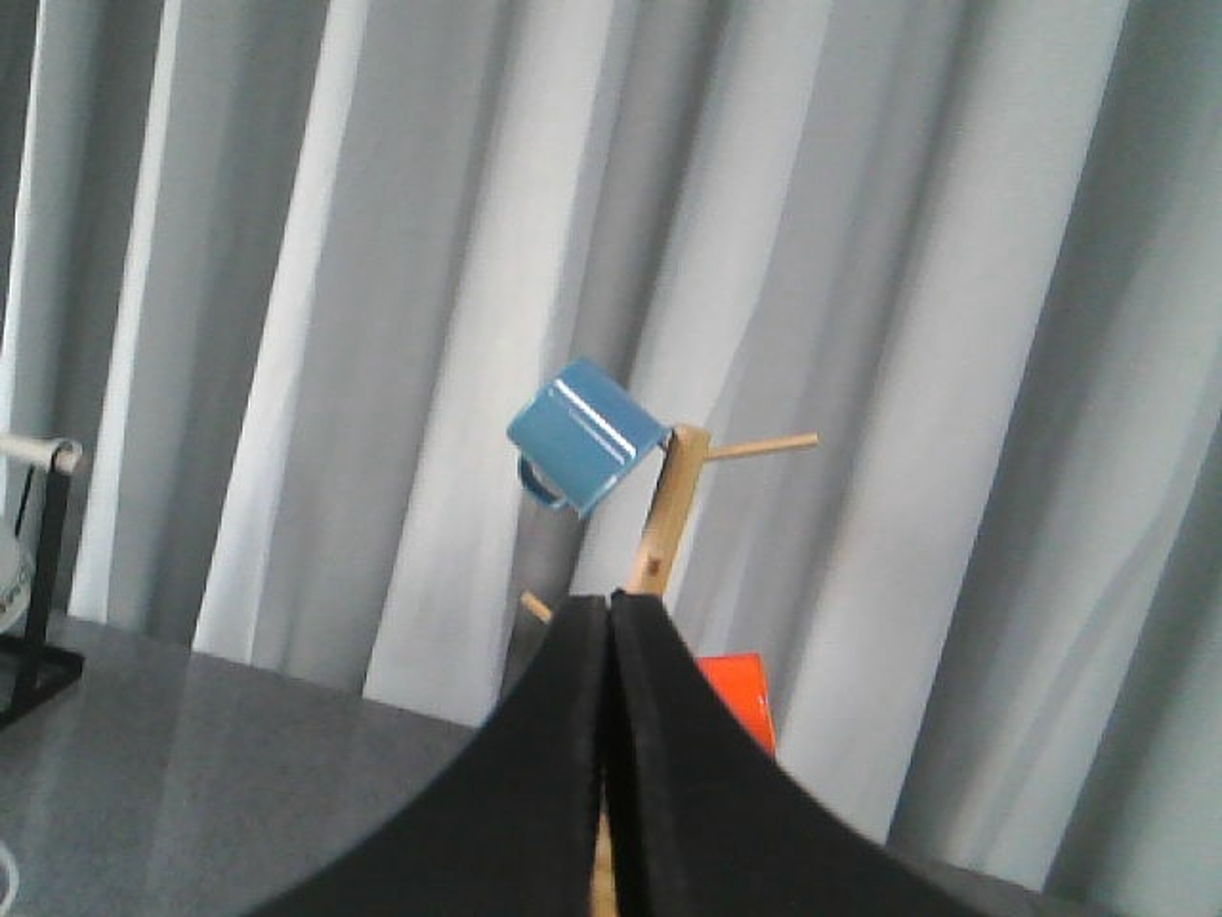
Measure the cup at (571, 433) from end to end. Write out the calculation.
Actual span ≈ 6.6 cm
Edge pixels: (535, 397), (619, 481)
Apparent span = √((619 − 535)² + (481 − 397)²) = 119 px
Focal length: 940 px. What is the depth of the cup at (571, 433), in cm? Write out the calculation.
Distance = focal length × actual span ÷ apparent span = 940 × 6.6 ÷ 119 = 52.1 cm
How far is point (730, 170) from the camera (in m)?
0.628
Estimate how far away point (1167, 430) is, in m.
0.616
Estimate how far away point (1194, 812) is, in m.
0.664
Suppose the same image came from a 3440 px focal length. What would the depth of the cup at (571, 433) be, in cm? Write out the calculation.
Distance = focal length × actual span ÷ apparent span = 3440 × 6.6 ÷ 119 = 190.8 cm
